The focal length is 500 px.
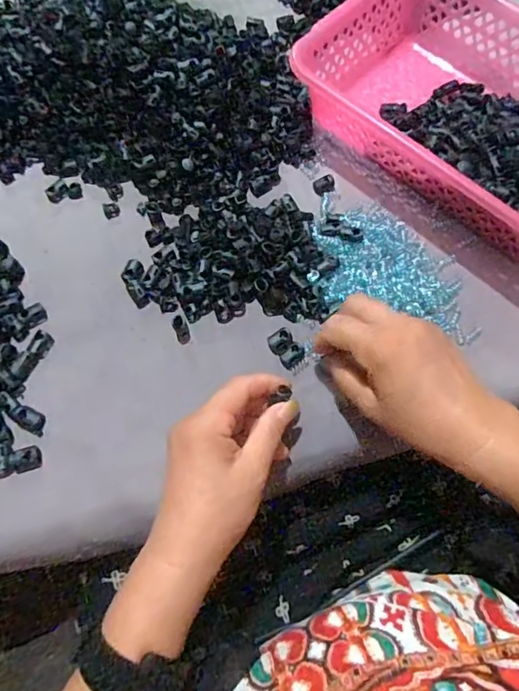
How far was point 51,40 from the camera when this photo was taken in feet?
1.432

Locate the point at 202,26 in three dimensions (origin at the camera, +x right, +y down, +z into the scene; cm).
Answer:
(-5.8, -32.2, 47.9)

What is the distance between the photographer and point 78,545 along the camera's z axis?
38.4cm

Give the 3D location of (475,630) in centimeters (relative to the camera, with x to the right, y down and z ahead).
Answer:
(13.1, 17.0, 31.5)

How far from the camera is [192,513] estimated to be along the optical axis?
309 millimetres

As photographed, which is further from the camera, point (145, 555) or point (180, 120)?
point (180, 120)

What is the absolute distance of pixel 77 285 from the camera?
0.431m

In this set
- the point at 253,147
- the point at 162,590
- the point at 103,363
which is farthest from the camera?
the point at 253,147

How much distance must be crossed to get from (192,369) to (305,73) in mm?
277

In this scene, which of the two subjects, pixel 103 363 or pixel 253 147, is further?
pixel 253 147

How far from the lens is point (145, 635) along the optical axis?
0.292m

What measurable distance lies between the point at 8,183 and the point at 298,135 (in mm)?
276

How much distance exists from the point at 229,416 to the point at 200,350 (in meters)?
0.098

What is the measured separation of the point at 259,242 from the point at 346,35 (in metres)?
0.236

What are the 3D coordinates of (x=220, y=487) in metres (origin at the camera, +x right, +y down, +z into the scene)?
(-0.023, 0.083, 0.312)

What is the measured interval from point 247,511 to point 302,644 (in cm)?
10.2

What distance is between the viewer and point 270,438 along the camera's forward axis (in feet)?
1.124

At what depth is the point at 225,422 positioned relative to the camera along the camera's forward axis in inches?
12.83

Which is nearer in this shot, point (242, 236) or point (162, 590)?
point (162, 590)

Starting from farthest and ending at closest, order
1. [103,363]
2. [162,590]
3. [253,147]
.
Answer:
[253,147]
[103,363]
[162,590]

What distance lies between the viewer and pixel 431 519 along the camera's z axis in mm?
449

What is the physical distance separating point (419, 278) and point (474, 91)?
0.226 m

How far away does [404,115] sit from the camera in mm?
477
